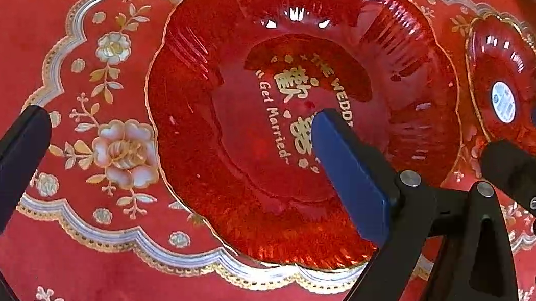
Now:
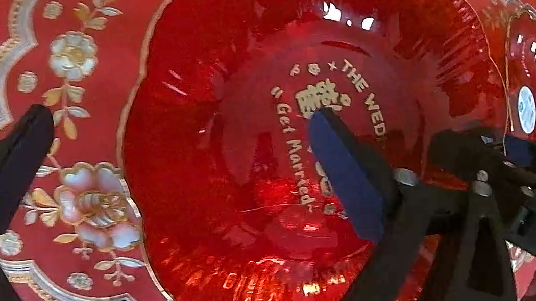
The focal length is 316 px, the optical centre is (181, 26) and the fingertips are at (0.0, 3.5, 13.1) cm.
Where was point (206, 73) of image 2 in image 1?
[206, 60]
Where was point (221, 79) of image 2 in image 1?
[217, 64]
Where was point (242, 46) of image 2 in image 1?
[232, 41]
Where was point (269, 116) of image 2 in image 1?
[254, 90]
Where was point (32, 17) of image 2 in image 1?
[83, 22]
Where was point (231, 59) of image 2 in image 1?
[224, 50]
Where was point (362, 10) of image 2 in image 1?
[325, 16]
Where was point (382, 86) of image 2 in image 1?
[346, 73]
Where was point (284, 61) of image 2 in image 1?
[265, 52]
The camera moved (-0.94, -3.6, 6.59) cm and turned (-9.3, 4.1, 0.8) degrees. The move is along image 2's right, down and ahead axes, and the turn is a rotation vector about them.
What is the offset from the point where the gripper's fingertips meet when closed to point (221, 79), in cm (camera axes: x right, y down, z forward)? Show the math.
Match in image 1: (217, 64)
Lens distortion: small
With the camera's turn undone = (217, 64) rotated by (9.3, -4.1, -0.8) degrees = (194, 12)
Parallax in y = 12 - 79 = -67 px
Pixels from centre = 12 - 26 = -14 px
Depth = (focal length · move down - pixels from centre · move ahead) / parallax = (316 · (-3.6) - (-14) · 6.59) / (-67) = (-1137.6 - (-92.26)) / (-67) = -1045.34 / (-67) = 15.6 cm
Right of the camera = (x - centre x) · depth / focal length = (221 - 181) · 15.6 / 316 = 2.0 cm
Down from the camera = (y - centre y) · depth / focal length = (79 - 26) · 15.6 / 316 = 2.6 cm
From the fingertips = (right, down, depth) - fingertips = (2.0, 2.6, 15.6) - (0.0, 3.5, 13.1) = (2.0, -0.9, 2.5) cm
Is that point where the fingertips would close? no
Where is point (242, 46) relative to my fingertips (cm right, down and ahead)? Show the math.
Match in image 1: (232, 41)
Lens distortion: small
With the camera's turn undone = (232, 41) rotated by (9.3, -4.1, -0.8) degrees = (209, -11)
Parallax in y = -11 - 46 = -57 px
Pixels from centre = -11 - 26 = -37 px
Depth = (focal length · move down - pixels from centre · move ahead) / parallax = (316 · (-3.6) - (-37) · 6.59) / (-57) = (-1137.6 - (-243.83)) / (-57) = -893.77 / (-57) = 15.7 cm
Right of the camera = (x - centre x) · depth / focal length = (242 - 181) · 15.7 / 316 = 3.0 cm
Down from the camera = (y - centre y) · depth / focal length = (46 - 26) · 15.7 / 316 = 1.0 cm
From the fingertips = (right, down, depth) - fingertips = (3.0, 1.0, 15.7) - (0.0, 3.5, 13.1) = (3.0, -2.5, 2.6) cm
Is that point where the fingertips would close? no
